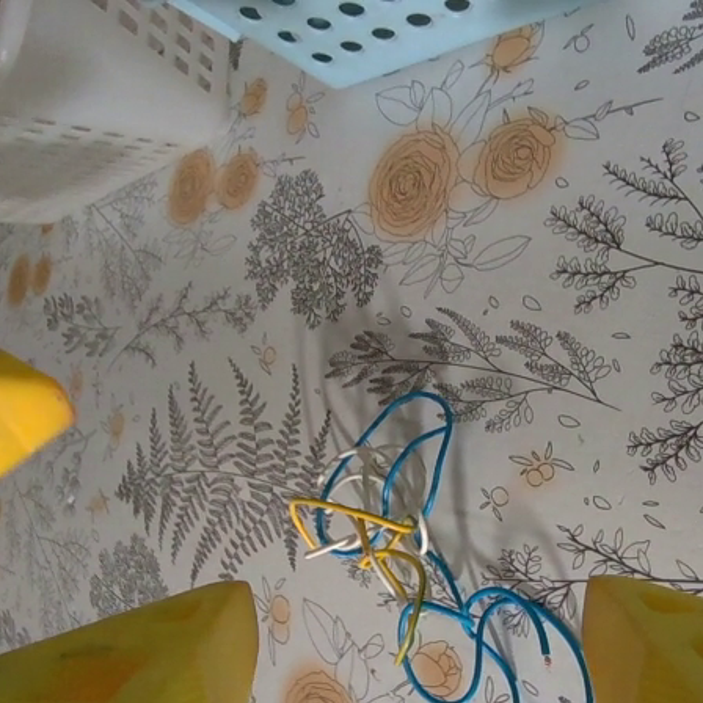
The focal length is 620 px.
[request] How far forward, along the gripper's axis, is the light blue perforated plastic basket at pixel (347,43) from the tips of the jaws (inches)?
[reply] Something like 6.6 inches.
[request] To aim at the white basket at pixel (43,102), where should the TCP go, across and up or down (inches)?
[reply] Adjust 5.1 inches to the left and 2.7 inches up.
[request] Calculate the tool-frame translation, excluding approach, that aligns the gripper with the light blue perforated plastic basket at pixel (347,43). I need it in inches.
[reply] Adjust 0.9 inches to the left and 3.4 inches up.
